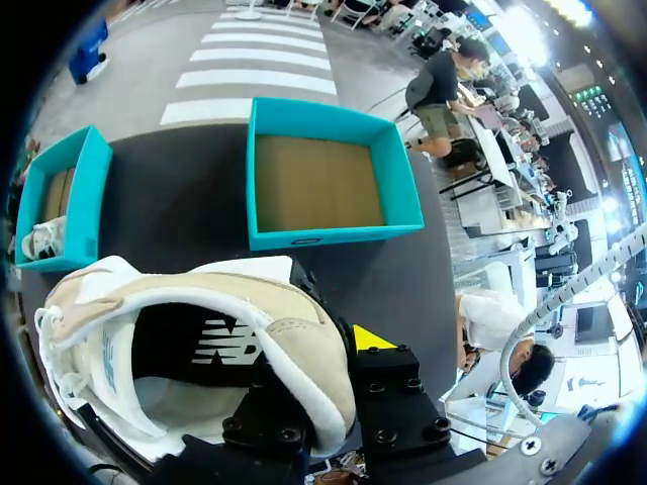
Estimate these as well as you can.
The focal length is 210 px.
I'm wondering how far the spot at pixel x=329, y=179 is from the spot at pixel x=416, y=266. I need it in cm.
around 37 centimeters
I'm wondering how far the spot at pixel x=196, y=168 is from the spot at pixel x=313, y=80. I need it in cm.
around 182 centimeters
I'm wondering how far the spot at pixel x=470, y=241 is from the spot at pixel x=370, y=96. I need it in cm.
around 200 centimeters
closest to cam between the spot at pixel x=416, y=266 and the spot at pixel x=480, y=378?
the spot at pixel x=416, y=266
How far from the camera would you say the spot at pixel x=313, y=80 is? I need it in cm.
around 154 centimeters
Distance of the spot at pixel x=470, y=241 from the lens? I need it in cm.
around 217 centimeters
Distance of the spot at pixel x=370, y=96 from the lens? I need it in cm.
around 183 centimeters
